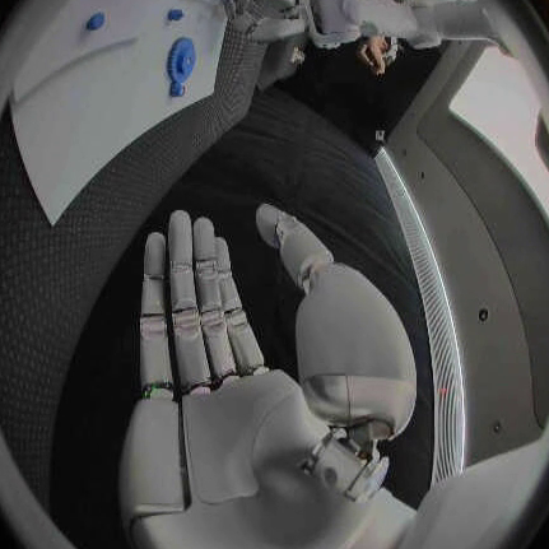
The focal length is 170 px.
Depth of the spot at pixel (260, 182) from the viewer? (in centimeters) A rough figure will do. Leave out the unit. 101
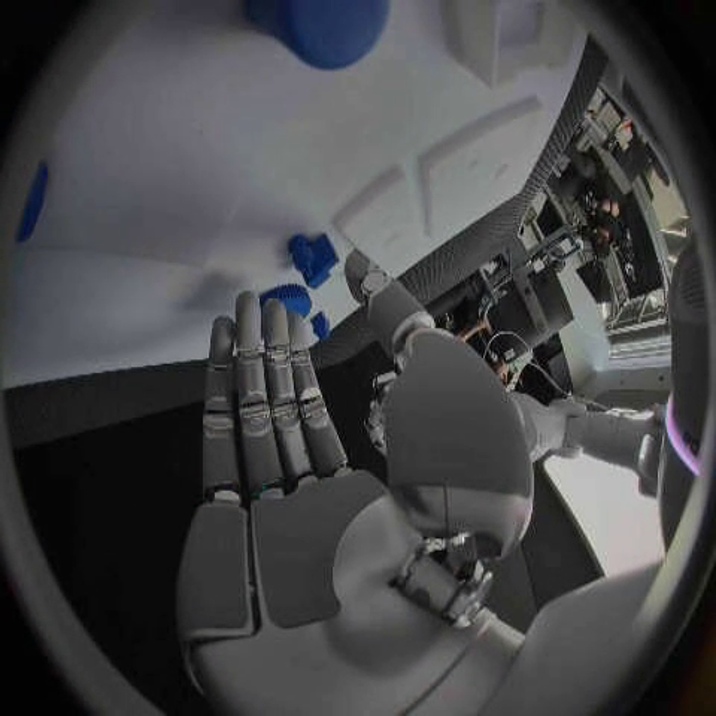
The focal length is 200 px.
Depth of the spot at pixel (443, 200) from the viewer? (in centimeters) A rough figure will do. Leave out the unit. 14
